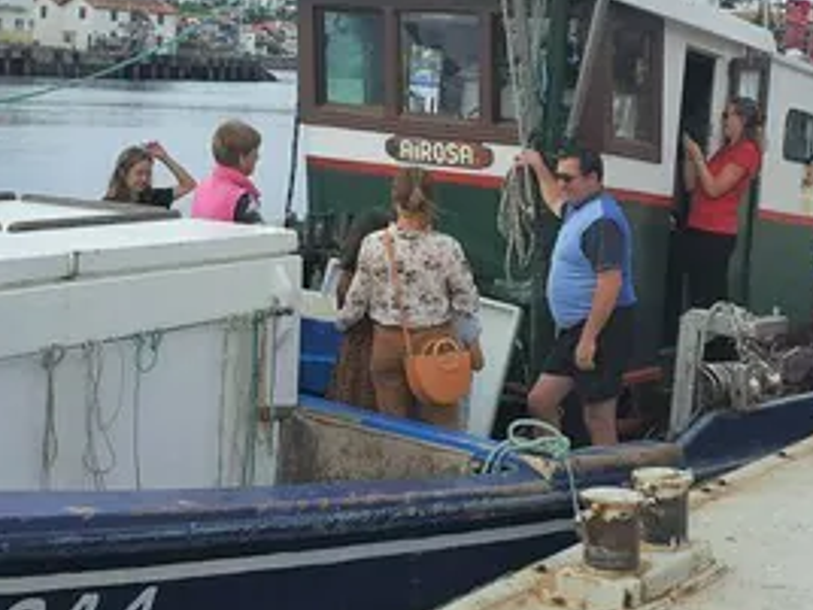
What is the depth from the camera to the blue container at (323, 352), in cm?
674.2
